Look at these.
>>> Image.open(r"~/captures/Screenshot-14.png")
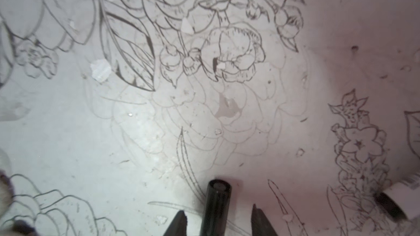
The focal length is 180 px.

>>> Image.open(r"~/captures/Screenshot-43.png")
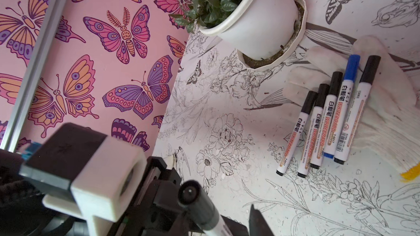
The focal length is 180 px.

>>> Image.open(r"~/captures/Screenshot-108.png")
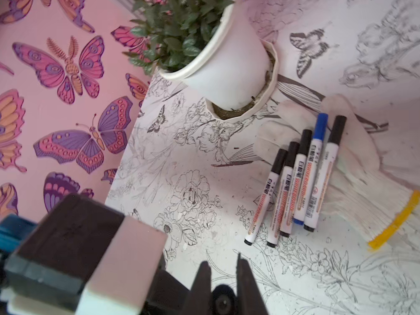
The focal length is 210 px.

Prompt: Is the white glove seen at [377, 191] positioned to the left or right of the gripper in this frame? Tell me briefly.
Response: Right!

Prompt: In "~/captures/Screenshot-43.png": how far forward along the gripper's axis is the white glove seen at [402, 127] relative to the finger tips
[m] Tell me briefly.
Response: 0.124 m forward.

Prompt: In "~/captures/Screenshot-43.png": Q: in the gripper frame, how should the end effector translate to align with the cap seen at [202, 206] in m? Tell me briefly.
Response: Just 0.009 m left and 0.009 m up.

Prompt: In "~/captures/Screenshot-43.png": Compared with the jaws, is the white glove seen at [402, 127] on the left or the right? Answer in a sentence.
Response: Pretty sure it's right.

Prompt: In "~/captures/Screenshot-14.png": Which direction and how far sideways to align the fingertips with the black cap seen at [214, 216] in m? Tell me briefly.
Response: Probably 0.003 m left.

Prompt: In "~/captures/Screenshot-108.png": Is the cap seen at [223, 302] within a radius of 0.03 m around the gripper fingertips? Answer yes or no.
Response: Yes

